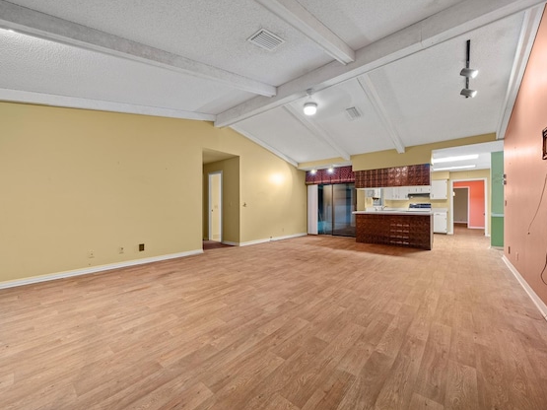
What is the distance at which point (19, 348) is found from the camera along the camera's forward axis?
1.89m

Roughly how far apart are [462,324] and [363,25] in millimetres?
3303

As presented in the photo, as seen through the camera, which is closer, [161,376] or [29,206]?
[161,376]

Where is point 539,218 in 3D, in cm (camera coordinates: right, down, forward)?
(290, 15, 246)

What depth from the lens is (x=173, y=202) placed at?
5.03m

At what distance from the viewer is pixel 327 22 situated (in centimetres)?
254

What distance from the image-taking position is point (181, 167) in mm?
5127

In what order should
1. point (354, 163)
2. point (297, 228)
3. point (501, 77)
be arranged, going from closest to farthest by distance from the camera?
1. point (501, 77)
2. point (354, 163)
3. point (297, 228)

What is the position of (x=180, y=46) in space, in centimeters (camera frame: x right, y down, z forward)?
(-113, -194, 284)

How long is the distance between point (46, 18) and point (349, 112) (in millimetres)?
4576

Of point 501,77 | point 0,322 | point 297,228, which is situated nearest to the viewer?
point 0,322

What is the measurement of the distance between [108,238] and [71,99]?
2.36m

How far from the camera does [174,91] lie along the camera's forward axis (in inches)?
157

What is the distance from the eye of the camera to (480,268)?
3955mm

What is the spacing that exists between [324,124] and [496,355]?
4.90 meters

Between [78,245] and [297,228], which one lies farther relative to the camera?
[297,228]

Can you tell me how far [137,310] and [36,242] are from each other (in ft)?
8.00

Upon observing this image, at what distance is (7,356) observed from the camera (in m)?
1.79

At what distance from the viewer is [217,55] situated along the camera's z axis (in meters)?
3.03

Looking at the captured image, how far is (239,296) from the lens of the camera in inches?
113

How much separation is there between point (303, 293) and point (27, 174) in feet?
14.4

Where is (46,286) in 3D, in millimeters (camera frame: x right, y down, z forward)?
(-3263, 1173, 3344)
